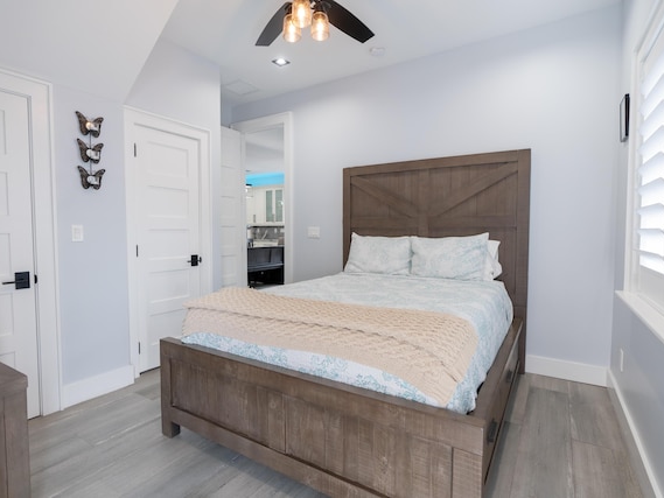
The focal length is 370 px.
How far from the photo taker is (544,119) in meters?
2.95

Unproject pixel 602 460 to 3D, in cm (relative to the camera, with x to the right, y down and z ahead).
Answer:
(138, 107, 188)

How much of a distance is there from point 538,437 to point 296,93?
12.7 feet

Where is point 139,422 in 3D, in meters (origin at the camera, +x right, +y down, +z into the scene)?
(-1.19, 1.07, 2.28)

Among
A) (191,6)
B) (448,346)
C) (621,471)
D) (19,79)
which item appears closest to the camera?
(448,346)

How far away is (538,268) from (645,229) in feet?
3.86

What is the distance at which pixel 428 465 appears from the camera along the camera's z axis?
128cm

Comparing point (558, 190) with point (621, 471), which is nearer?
point (621, 471)

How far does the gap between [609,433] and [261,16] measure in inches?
142

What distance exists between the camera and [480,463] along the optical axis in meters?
1.19

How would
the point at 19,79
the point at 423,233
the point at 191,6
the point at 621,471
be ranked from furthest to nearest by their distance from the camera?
the point at 423,233, the point at 191,6, the point at 19,79, the point at 621,471

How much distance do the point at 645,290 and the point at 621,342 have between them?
579mm

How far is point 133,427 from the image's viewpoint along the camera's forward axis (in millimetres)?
2219

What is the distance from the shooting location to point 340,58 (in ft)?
11.4

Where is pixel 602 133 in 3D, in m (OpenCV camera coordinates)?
(2.01, -0.86, 2.75)

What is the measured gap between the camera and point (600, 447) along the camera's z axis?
6.50 ft

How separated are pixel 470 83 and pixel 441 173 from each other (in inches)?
31.9

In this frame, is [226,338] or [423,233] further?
[423,233]

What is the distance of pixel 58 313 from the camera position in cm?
245

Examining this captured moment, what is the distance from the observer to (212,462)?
74.0 inches

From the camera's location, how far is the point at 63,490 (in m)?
1.68

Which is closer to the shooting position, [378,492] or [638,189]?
[378,492]

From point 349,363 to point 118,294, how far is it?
216cm
